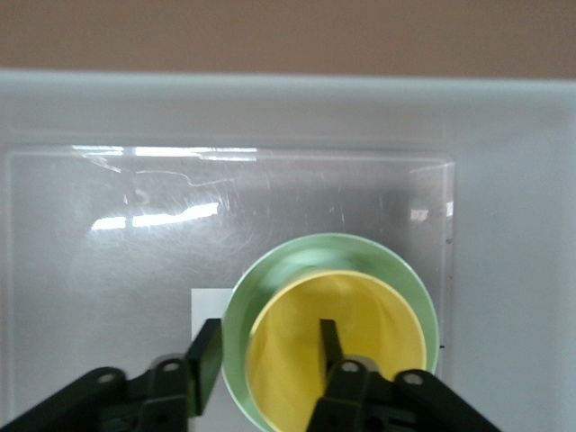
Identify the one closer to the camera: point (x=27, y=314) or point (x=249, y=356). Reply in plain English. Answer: Of point (x=27, y=314) and point (x=249, y=356), the one in front from the camera's view is point (x=249, y=356).
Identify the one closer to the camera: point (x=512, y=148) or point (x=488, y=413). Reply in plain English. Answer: Of point (x=512, y=148) and point (x=488, y=413), the one in front from the camera's view is point (x=512, y=148).
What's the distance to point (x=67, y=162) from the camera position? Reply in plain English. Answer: Measured from the camera, point (x=67, y=162) is 219 mm away.
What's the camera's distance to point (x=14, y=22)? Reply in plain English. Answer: The camera is separated from point (x=14, y=22) by 216 mm.
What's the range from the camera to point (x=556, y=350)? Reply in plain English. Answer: In this image, the depth of point (x=556, y=350) is roughly 235 mm.
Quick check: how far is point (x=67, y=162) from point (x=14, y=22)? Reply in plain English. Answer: A straight line from point (x=67, y=162) to point (x=14, y=22) would be 91 mm long.
